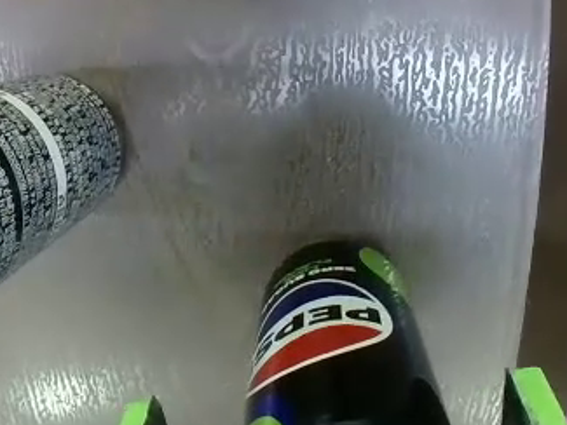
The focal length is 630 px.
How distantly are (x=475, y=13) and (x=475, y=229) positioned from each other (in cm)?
7.7

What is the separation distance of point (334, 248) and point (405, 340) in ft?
0.24

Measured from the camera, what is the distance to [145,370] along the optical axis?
9.77 inches

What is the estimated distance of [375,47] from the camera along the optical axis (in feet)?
0.67

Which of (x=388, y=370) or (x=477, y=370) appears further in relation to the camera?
(x=477, y=370)

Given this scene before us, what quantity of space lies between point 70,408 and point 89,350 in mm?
34

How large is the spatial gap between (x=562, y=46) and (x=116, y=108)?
15.8 cm

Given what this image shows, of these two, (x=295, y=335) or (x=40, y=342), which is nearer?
(x=295, y=335)

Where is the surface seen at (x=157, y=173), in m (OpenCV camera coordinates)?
(-0.045, -0.014, 0.223)

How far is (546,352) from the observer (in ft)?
0.74

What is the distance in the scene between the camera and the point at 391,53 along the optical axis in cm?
20.5

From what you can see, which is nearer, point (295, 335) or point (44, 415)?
point (295, 335)

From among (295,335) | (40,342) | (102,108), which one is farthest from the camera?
(40,342)

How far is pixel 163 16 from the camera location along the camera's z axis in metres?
0.21

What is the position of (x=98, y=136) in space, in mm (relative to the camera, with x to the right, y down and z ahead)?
(-58, -24, 192)

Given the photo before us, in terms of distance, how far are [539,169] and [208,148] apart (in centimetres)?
11.9

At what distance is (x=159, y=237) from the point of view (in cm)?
23.0

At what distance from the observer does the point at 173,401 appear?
25.2cm

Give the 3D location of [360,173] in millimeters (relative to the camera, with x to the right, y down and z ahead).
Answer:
(27, -14, 218)

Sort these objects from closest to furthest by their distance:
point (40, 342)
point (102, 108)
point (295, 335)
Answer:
point (295, 335), point (102, 108), point (40, 342)

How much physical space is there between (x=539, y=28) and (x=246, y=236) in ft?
0.42

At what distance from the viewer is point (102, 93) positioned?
0.706 ft

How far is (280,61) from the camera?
0.21m
